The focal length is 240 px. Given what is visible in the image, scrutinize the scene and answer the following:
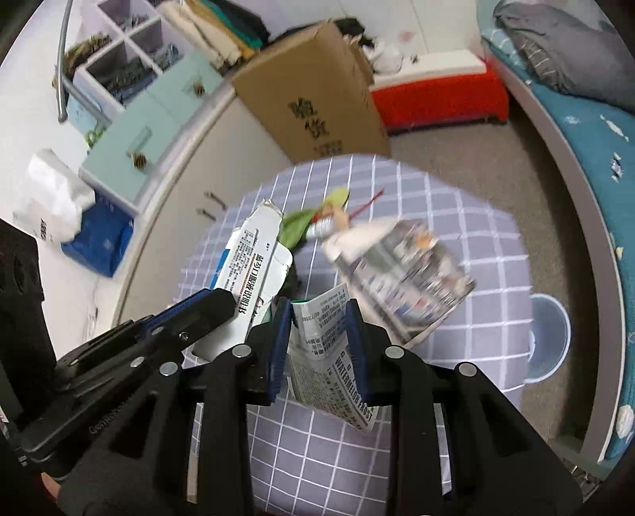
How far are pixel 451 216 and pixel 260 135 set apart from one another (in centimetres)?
100.9

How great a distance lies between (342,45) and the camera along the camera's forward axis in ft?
2.59

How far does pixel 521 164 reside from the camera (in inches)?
34.64

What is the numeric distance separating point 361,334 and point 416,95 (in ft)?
4.44

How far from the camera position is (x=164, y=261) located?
63.8 cm

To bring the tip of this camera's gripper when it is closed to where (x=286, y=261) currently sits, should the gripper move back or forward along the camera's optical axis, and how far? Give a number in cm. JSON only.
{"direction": "forward", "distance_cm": 3.7}

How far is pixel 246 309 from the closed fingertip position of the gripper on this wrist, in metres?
0.05

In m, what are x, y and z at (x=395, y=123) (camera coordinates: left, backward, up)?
(-0.436, -1.240, 0.697)

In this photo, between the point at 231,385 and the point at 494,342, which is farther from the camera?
the point at 494,342

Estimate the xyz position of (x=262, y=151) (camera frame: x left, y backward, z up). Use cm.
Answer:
(26.3, -104.7, 42.9)

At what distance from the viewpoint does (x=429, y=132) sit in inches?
49.49

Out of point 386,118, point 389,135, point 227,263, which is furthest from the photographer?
point 389,135

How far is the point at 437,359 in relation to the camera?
0.20 meters

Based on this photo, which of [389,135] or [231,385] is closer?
[231,385]

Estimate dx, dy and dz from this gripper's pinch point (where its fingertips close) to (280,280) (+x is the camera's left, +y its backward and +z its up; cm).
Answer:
(2.7, -3.0, 1.3)

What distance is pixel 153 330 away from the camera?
0.09 m

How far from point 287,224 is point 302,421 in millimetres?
266

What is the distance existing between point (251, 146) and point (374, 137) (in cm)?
55.2

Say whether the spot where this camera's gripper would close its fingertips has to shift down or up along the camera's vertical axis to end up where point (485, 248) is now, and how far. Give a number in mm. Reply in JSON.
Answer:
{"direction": "up", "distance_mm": 32}

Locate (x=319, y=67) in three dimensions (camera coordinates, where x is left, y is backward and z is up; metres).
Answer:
(0.001, -0.726, 0.647)

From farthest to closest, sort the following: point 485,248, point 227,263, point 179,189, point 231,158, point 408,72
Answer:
point 408,72 > point 231,158 > point 179,189 > point 485,248 > point 227,263

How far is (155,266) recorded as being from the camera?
60.9cm

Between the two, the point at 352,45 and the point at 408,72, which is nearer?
the point at 352,45

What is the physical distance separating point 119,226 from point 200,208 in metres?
0.32

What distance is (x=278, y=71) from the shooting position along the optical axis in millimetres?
749

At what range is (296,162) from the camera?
1.23 m

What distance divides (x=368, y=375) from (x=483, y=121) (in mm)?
1618
